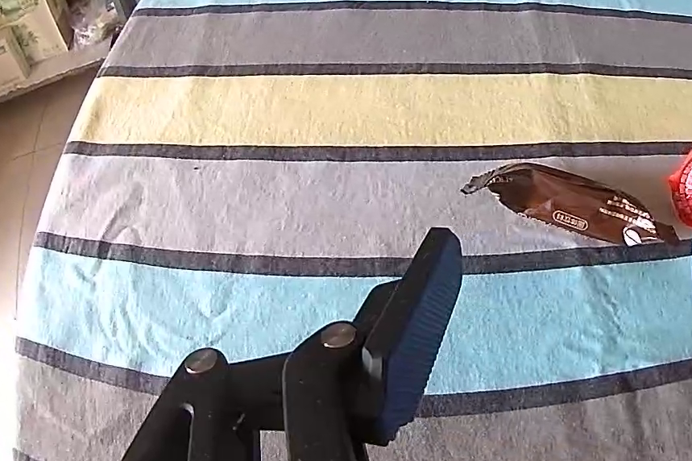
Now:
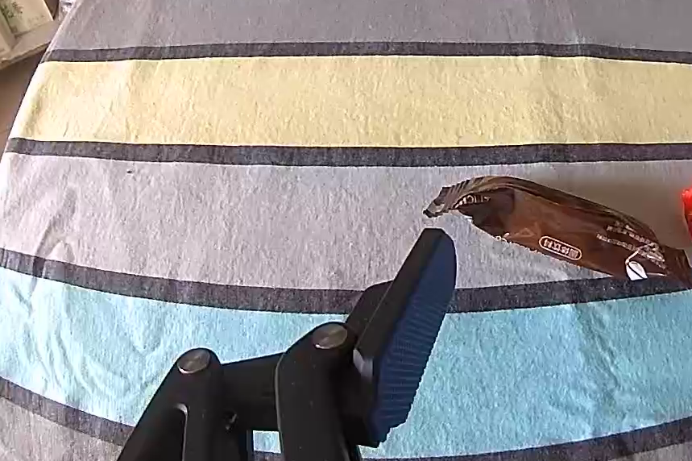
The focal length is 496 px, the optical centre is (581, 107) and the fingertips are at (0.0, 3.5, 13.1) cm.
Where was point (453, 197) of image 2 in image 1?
[483, 180]
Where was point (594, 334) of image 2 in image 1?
[600, 290]
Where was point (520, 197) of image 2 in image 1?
[536, 177]
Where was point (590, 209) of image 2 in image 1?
[593, 186]
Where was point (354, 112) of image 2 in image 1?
[396, 119]
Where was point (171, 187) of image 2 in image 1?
[236, 180]
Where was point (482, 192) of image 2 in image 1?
[508, 173]
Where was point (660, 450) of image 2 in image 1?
[659, 387]
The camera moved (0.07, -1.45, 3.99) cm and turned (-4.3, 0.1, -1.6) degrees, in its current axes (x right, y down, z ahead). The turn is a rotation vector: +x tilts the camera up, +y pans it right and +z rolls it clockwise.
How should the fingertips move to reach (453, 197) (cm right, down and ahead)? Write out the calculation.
Same point in image 1: (483, 180)
Lens distortion: small
Without the rotation = (483, 180) rotated by (4.3, -0.1, 1.6) degrees = (481, 140)
Shift in y = 140 − 197 = -57 px
Pixels from centre = 140 − 107 = 33 px
Depth = (focal length × move down − pixels from centre × move ahead) / shift = (496 × (-1.45) − 33 × 3.99) / (-57) = (-719.2 − 131.67) / (-57) = -850.87 / (-57) = 14.9 cm
Right of the camera ≈ -4.0 cm
Down from the camera ≈ 2.8 cm
Offset = (right, down, depth) − fingertips = (-4.0, 2.8, 14.9) − (0.0, 3.5, 13.1) = (-4.0, -0.7, 1.8) cm
Would the fingertips close on that exact spot? no
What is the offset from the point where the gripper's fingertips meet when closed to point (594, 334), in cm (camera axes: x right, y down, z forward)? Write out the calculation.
Same point in image 1: (600, 290)
Lens distortion: large, but it mostly cancels out here
Without the rotation = (600, 290) rotated by (4.3, -0.1, 1.6) degrees = (594, 249)
Shift in y = 249 − 334 = -85 px
Pixels from centre = 249 − 107 = 142 px
Depth = (focal length × move down − pixels from centre × move ahead) / shift = (496 × (-1.45) − 142 × 3.99) / (-85) = (-719.2 − 566.58) / (-85) = -1285.78 / (-85) = 15.1 cm
Right of the camera ≈ 0.5 cm
Down from the camera ≈ 7.5 cm
Offset = (right, down, depth) − fingertips = (0.5, 7.5, 15.1) − (0.0, 3.5, 13.1) = (0.5, 4.0, 2.0) cm
Would the fingertips close on that exact spot? no
